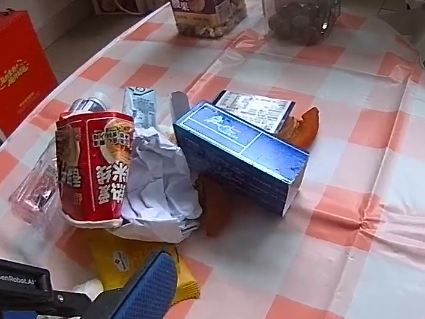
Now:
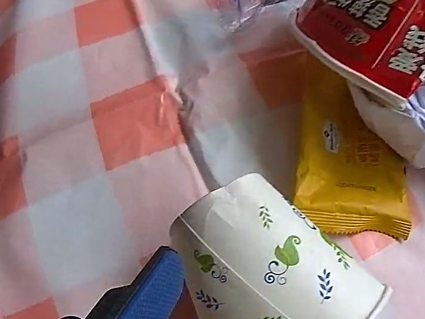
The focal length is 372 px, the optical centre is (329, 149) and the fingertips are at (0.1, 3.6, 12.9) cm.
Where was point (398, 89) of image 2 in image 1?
[108, 216]
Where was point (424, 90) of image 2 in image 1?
[145, 192]
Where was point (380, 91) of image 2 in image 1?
[103, 224]
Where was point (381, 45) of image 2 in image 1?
[89, 194]
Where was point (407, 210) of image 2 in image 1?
[189, 274]
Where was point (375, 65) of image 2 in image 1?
[94, 209]
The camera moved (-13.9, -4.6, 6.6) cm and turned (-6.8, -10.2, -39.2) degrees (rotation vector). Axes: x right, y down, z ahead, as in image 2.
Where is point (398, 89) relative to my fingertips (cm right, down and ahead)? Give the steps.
In image 1: (108, 216)
Lens distortion: too large to triangulate
Depth by eye ≈ 18.5 cm
Right of the camera = (x − centre x) × depth / focal length = (398 − 329) × 18.5 / 372 = 3.4 cm
Down from the camera = (y − centre y) × depth / focal length = (89 − 149) × 18.5 / 372 = -3.0 cm
From the fingertips = (right, down, depth) − fingertips = (3.4, -3.0, 18.5) − (0.1, 3.6, 12.9) = (3.3, -6.6, 5.6) cm
Is that point where the fingertips would close? no
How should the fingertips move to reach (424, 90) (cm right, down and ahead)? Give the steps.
In image 1: (145, 192)
Lens distortion: too large to triangulate
Depth by eye ≈ 22.6 cm
Right of the camera ≈ 6.0 cm
Down from the camera ≈ -3.7 cm
From the fingertips = (right, down, depth) − fingertips = (6.0, -3.7, 22.6) − (0.1, 3.6, 12.9) = (5.9, -7.3, 9.7) cm
Is that point where the fingertips would close? no
